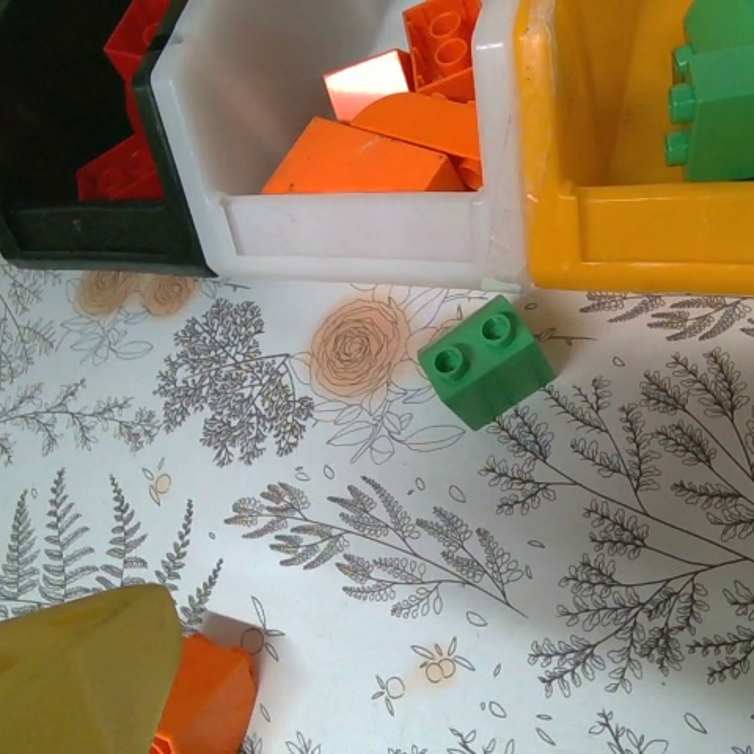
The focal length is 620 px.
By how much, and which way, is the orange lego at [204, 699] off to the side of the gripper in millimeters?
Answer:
Left: 75 millimetres
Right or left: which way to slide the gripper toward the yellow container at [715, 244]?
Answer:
Right
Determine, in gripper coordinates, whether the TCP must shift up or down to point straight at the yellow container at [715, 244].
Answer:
Up
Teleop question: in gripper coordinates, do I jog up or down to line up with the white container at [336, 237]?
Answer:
Up
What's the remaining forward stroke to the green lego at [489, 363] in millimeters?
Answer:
88 millimetres
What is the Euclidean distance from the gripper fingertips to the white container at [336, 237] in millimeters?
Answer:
138 millimetres
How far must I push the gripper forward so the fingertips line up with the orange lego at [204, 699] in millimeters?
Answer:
47 millimetres
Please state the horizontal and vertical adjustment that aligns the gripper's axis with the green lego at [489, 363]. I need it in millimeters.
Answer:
Right: 5 millimetres, up: 2 millimetres
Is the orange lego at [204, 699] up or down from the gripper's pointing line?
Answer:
Down
